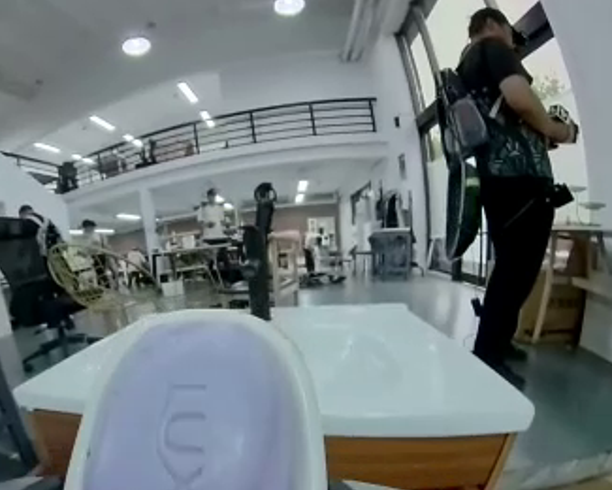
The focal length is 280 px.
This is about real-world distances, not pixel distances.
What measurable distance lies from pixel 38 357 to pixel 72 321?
0.432 meters

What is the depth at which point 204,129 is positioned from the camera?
612.1 centimetres

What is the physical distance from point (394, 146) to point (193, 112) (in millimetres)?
4223

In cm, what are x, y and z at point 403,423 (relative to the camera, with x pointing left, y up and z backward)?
(-9.8, -14.8, -23.1)

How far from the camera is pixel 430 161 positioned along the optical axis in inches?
204.55

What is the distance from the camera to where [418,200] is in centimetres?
529.9

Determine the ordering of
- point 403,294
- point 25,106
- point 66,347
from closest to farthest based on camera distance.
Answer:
point 66,347, point 403,294, point 25,106

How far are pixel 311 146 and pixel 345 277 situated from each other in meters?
2.782

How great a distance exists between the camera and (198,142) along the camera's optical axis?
5.987 meters

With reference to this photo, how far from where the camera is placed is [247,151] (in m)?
5.871

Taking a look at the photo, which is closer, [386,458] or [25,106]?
[386,458]

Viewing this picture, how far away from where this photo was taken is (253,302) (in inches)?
21.47

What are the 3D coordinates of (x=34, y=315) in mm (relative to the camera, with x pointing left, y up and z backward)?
(1670, -332, -1220)

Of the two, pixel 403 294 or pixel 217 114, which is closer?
pixel 403 294

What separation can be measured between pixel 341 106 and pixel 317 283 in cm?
392.8

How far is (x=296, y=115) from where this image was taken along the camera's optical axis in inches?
243.55

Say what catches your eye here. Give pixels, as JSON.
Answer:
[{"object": "lilac soap bar", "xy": [183, 472]}]

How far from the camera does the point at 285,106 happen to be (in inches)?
237.46
